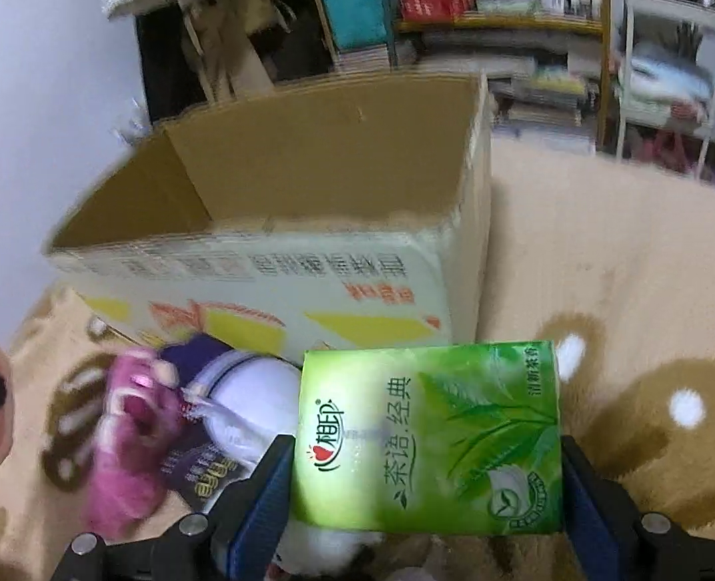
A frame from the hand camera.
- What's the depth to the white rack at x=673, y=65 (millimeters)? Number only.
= 549
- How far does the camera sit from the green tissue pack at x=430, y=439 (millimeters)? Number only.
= 96
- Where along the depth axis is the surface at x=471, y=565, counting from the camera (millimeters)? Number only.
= 146
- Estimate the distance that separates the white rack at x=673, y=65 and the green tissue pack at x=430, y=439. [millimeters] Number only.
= 900
